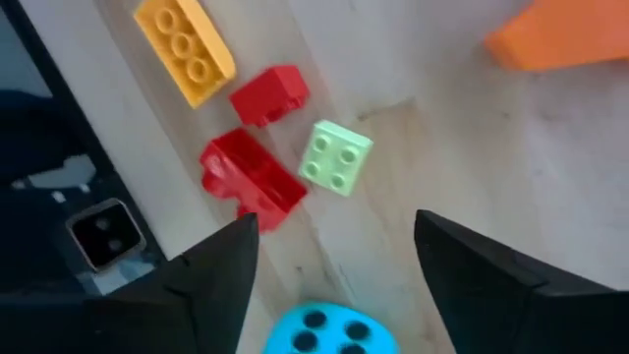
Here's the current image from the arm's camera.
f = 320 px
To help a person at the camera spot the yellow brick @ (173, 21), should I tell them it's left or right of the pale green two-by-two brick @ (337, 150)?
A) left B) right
A
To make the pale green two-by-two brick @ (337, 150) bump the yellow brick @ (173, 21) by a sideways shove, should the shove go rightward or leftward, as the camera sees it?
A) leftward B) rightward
A
